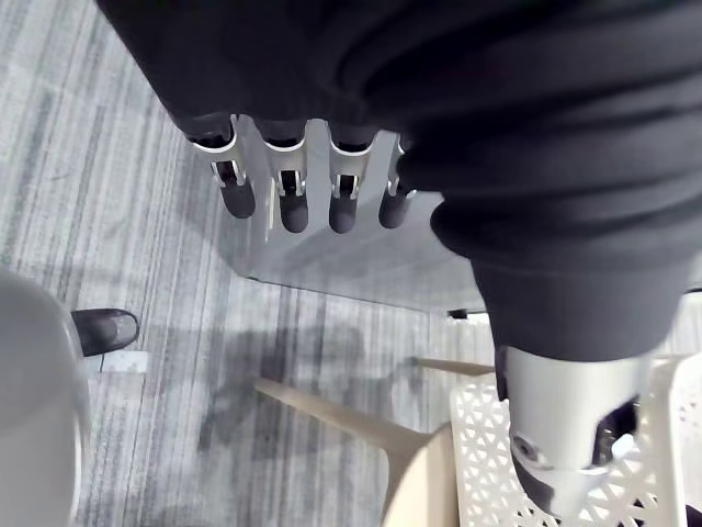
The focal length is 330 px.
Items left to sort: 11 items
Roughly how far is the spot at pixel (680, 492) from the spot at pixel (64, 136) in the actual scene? Approx. 79.1 cm
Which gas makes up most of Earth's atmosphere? Nitrogen
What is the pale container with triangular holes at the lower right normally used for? It is normally used for holding or carrying loose items.
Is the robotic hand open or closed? The hand is open, with its fingers extended.
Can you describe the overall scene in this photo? A robotic hand with dark-tipped fingers and a pleated black sleeve is seen from above, over a streaky grey floor. Below it are a plain grey boxy surface, tapered wooden legs and a pale perforated basket. A smooth white rounded shape fills part of the left edge.
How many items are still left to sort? 11 items
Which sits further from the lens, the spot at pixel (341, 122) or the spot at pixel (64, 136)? The spot at pixel (64, 136)
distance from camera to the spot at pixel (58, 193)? Approx. 51.3 cm
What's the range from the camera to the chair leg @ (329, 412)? Approx. 43.3 cm
